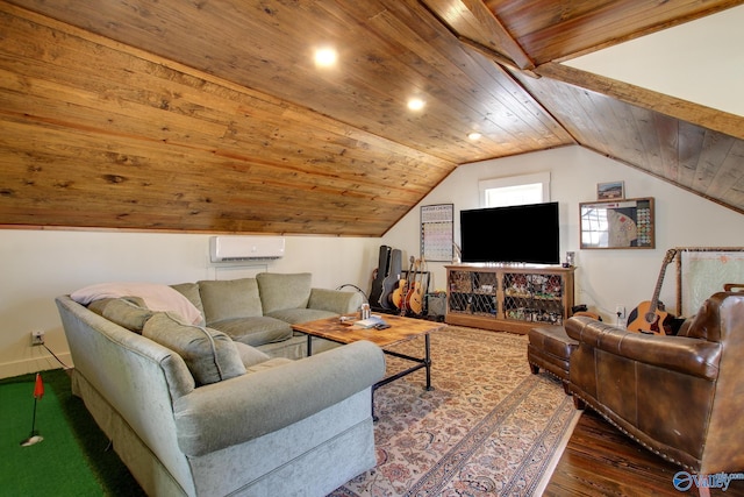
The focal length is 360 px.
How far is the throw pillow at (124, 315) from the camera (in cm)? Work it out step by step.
Edges: (104, 300), (148, 320)
Actual size ≈ 24.8 cm
Size in pixels = √((148 − 104)² + (320 − 300)²) = 48 px
Depth = focal length × actual size ÷ size in pixels = 360 × 24.8 ÷ 48 = 186.0 cm
